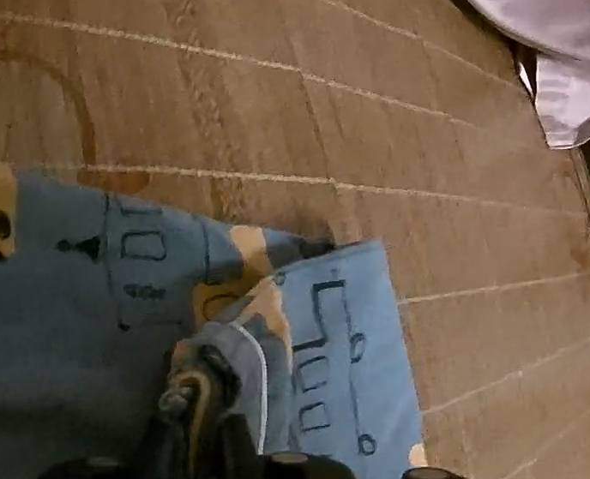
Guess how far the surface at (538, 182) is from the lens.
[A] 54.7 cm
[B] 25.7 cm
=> [A] 54.7 cm
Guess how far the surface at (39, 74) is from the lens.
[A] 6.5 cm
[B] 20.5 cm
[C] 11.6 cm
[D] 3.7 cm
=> [B] 20.5 cm
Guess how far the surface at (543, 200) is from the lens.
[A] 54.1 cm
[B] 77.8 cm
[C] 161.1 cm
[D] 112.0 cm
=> [A] 54.1 cm
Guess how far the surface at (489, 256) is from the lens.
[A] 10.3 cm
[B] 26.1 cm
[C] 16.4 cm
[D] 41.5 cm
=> [D] 41.5 cm
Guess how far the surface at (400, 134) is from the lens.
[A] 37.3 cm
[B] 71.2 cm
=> [A] 37.3 cm
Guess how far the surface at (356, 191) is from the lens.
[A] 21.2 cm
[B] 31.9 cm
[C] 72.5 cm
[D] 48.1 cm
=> [B] 31.9 cm
